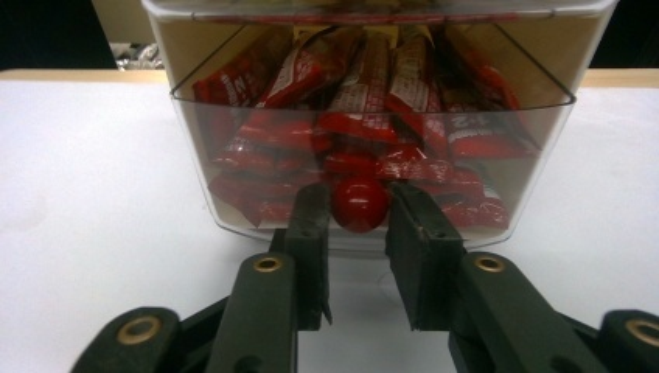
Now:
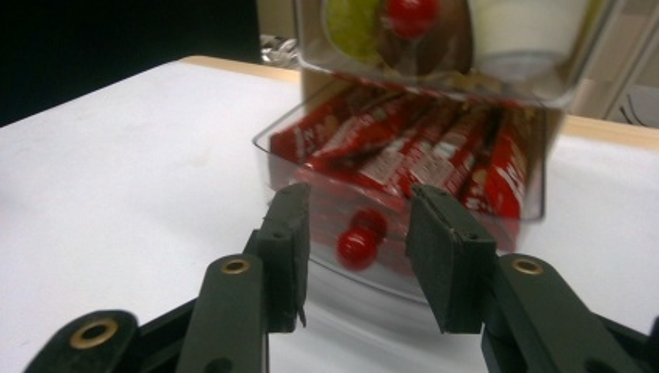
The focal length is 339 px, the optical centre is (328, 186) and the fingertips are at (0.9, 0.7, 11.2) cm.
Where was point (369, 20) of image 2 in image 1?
out of view
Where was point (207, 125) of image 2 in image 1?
[39, 161]
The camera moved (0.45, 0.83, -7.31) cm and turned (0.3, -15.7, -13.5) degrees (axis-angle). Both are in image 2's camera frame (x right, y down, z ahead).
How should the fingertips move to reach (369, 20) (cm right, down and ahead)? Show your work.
Match in image 1: out of view, so can't triangulate
Depth by eye ~ 14.0 cm
Right of the camera = (x - centre x) * depth / focal length = (369 - 328) * 14.0 / 339 = 1.7 cm
Down from the camera = (y - centre y) * depth / focal length = (20 - 186) * 14.0 / 339 = -6.9 cm
Offset = (right, down, depth) - fingertips = (1.7, -6.9, 14.0) - (0.9, 0.7, 11.2) = (0.8, -7.6, 2.8) cm
Between the fingers? no
